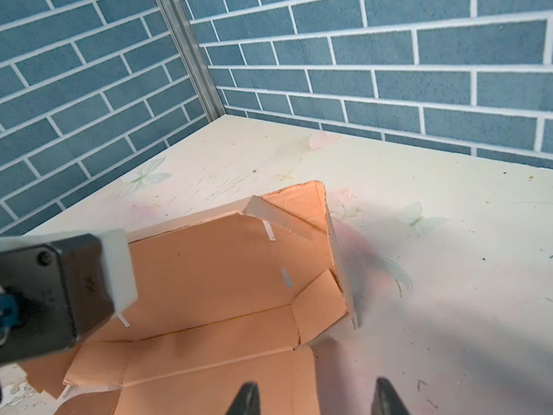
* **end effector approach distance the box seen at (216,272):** 14.6cm
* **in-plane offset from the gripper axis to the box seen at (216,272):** 6.8cm left; 7.3cm down
